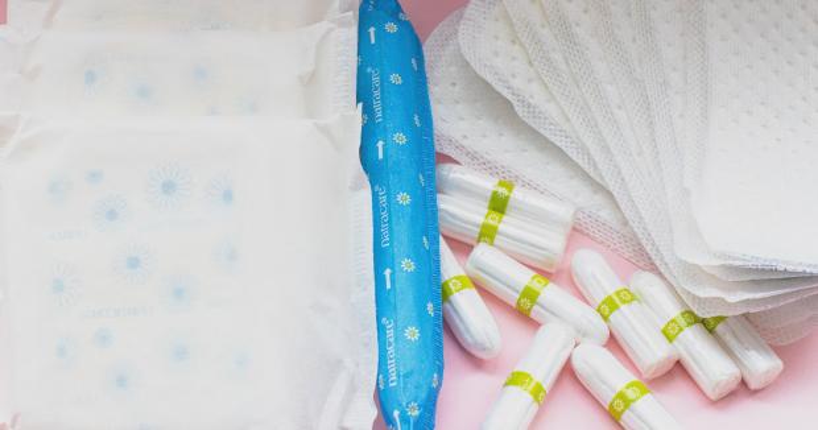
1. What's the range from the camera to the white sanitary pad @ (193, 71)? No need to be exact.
47cm
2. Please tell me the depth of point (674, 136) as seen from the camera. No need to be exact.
48cm
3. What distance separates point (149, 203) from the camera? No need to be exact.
44cm
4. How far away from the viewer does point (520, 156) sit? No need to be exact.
51cm
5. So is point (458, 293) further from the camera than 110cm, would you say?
no
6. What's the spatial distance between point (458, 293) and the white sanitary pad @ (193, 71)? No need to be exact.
10cm
